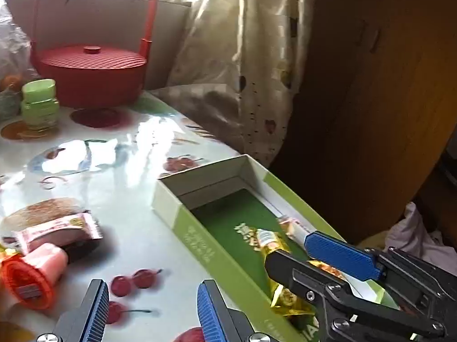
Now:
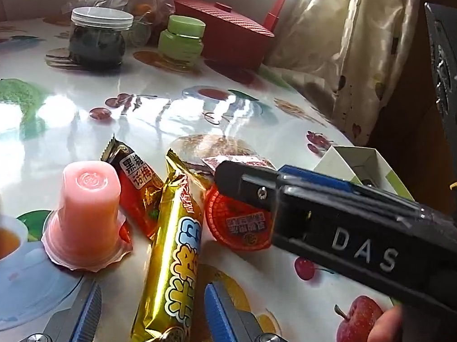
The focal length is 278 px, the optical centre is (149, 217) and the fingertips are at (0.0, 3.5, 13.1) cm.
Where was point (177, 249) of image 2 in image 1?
out of view
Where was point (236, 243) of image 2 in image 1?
[30, 304]
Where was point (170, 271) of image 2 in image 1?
out of view
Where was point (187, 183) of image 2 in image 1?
out of view
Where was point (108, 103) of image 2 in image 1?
out of view
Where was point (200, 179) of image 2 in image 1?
[2, 256]
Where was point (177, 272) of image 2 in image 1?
out of view
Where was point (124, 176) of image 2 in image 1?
out of view
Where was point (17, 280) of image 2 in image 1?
out of view
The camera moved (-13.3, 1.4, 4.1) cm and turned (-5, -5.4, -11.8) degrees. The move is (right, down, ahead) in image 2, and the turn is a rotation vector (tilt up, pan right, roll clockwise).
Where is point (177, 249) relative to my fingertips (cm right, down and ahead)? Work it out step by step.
Same point in image 1: out of view, so can't triangulate
Depth by eye ~ 12.6 cm
Right of the camera = (x - centre x) * depth / focal length = (177 - 149) * 12.6 / 278 = 1.3 cm
Down from the camera = (y - centre y) * depth / focal length = (249 - 217) * 12.6 / 278 = 1.5 cm
Offset = (right, down, depth) - fingertips = (1.3, 1.5, 12.6) - (0.0, 3.5, 13.1) = (1.3, -2.0, -0.5) cm
Between the fingers? no
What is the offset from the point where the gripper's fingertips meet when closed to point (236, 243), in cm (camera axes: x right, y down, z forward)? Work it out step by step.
Same point in image 1: (30, 304)
Lens distortion: too large to triangulate
Depth by eye ~ 15.7 cm
Right of the camera ~ 5.1 cm
Down from the camera ~ 1.5 cm
Offset = (right, down, depth) - fingertips = (5.1, 1.5, 15.7) - (0.0, 3.5, 13.1) = (5.1, -2.0, 2.6) cm
Between the fingers? no
